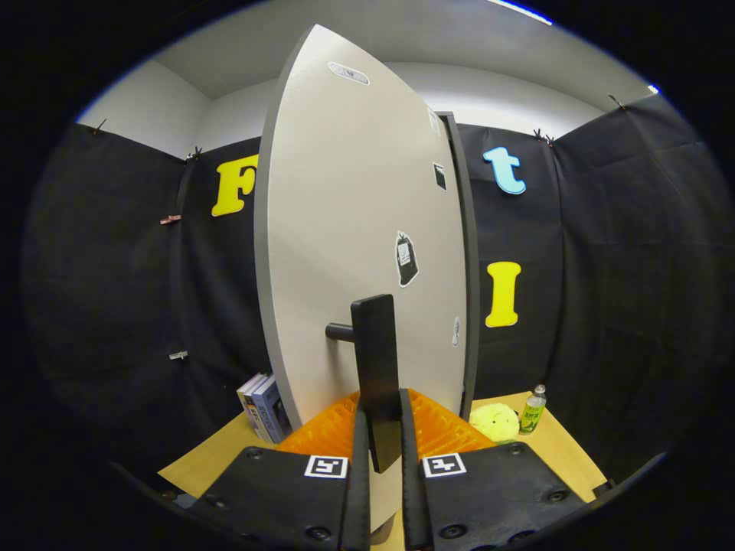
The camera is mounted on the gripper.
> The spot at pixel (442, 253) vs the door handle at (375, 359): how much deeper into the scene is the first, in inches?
Around 6.9 in
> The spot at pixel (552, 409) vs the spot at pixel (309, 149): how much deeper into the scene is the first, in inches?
Around 25.9 in
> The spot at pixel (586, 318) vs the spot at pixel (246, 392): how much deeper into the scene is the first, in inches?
Around 7.5 in
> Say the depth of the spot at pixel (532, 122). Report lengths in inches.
Around 34.4 in
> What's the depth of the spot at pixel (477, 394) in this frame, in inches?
Around 37.9 in
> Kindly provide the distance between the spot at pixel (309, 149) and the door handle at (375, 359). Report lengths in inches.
Around 6.0 in
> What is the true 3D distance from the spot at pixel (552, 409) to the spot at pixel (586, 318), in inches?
Around 22.0 in
